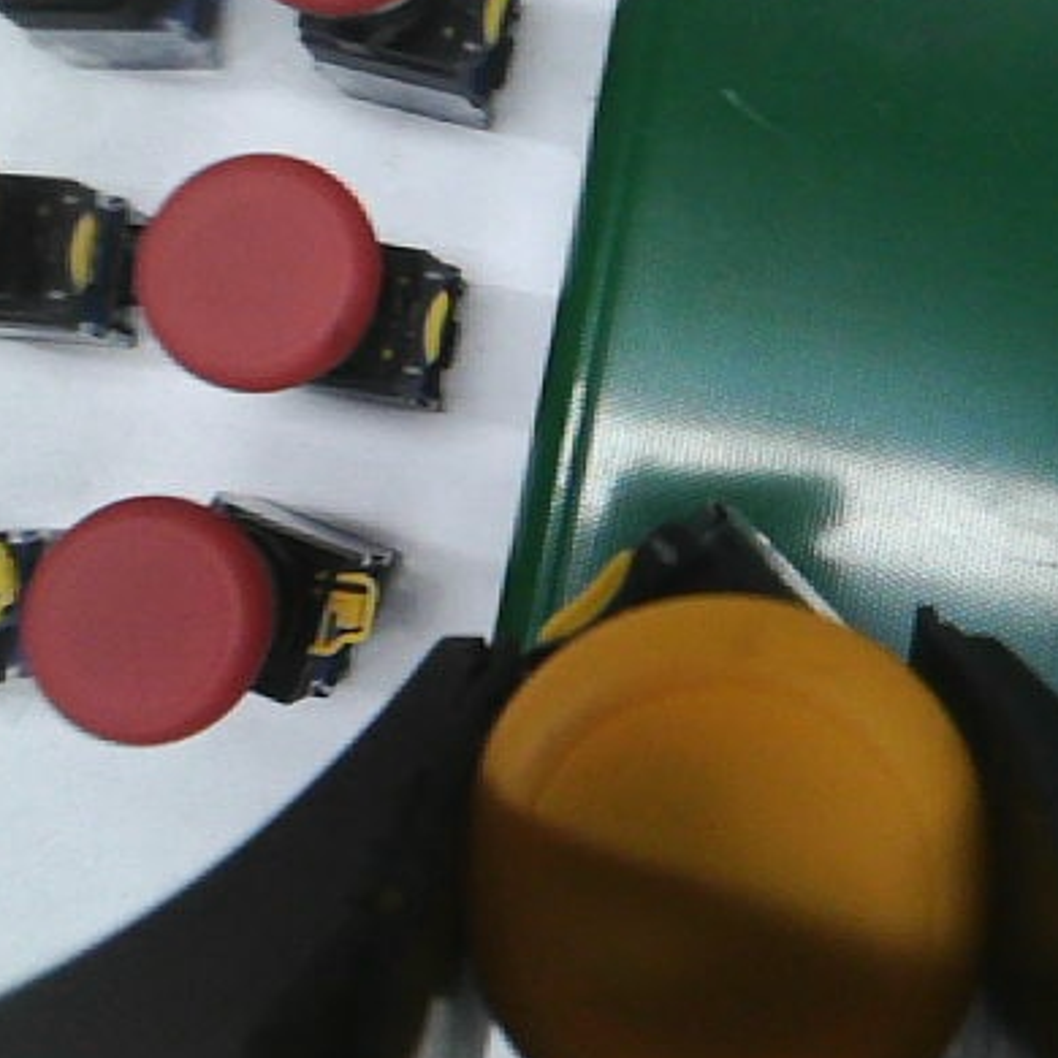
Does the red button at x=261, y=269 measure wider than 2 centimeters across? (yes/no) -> yes
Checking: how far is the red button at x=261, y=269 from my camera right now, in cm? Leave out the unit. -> 21.1
